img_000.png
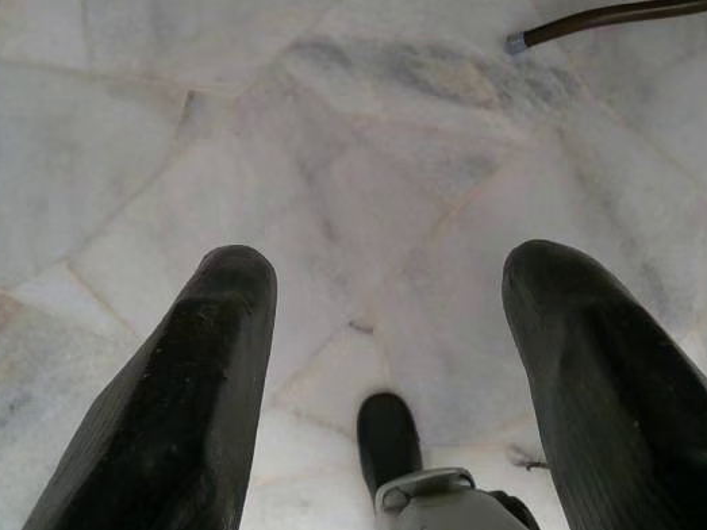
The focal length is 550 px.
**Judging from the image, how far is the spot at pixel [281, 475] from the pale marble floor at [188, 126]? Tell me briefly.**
Close to 45.8 centimetres.

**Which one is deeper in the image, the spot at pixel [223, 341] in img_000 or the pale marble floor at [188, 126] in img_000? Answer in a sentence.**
The pale marble floor at [188, 126] in img_000 is the farther one.

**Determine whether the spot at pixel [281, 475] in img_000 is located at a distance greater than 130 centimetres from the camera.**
No.

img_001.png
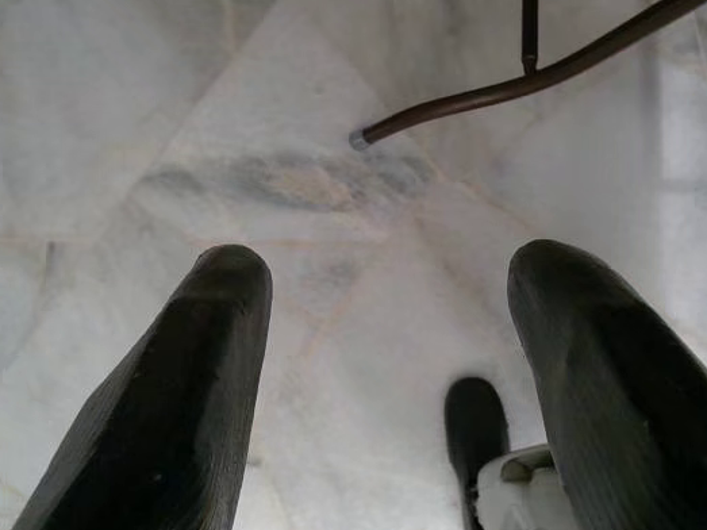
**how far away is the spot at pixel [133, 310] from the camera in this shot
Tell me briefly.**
71.2 centimetres or so.

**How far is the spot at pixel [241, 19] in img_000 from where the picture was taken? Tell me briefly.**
About 74.7 centimetres from the camera.

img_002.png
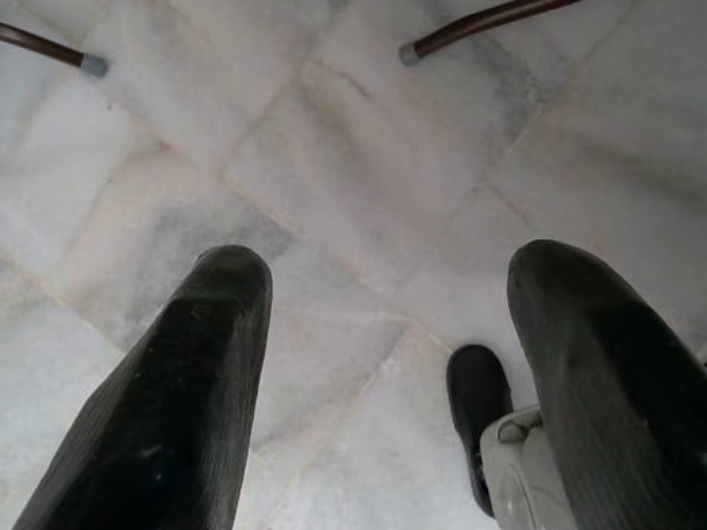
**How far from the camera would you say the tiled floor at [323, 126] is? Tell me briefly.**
69.5 centimetres from the camera.

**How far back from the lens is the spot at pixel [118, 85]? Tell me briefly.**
About 72.7 centimetres from the camera.

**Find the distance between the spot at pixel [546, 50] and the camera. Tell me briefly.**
67.4 centimetres from the camera.

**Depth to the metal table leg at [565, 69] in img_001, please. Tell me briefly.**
52.9 centimetres.

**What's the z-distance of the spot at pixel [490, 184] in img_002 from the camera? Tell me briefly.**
66.9 centimetres or so.

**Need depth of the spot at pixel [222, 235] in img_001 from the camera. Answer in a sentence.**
The depth is 71.4 centimetres.

